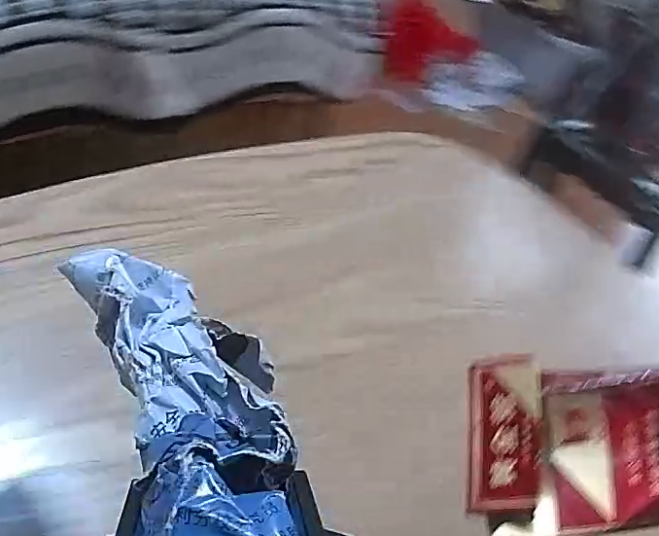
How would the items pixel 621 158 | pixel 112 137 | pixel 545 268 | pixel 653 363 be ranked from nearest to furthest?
pixel 653 363
pixel 545 268
pixel 112 137
pixel 621 158

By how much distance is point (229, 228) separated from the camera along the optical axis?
1.382 feet

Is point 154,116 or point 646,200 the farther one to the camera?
point 646,200

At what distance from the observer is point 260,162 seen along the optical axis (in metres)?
0.506

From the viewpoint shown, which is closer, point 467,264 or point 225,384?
point 225,384

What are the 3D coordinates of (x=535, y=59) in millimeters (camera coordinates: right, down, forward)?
(927, -918, 2415)

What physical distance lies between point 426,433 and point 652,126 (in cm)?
169.4

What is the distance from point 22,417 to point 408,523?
7.91 inches

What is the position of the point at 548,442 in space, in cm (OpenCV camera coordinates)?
(8.6, 6.2, 21.0)

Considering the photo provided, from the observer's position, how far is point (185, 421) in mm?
110

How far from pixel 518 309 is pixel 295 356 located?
0.198m

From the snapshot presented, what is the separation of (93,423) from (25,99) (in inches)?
23.74

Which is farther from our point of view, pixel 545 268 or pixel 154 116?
pixel 154 116

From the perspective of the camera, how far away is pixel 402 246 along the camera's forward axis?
465 millimetres

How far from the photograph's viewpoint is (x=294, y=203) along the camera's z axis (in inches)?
18.51

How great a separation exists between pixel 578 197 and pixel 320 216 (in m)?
1.624

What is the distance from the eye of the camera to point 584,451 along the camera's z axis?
0.203m

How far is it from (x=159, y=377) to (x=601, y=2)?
9.488ft

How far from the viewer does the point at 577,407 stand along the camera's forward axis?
0.689 feet

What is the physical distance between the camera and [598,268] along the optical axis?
549 mm

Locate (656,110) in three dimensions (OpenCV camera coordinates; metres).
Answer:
(1.024, -0.504, 1.605)

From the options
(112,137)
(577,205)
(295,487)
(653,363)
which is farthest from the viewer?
(577,205)

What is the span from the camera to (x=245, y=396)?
0.119 meters
